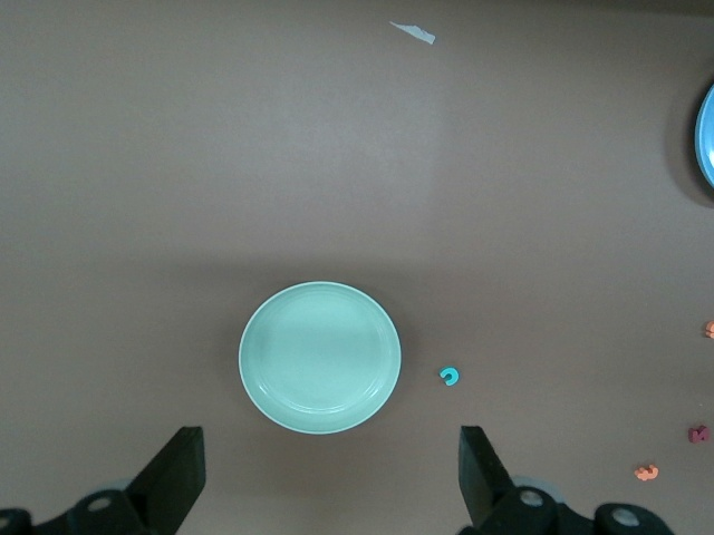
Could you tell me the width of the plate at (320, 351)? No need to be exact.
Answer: Around 197 mm
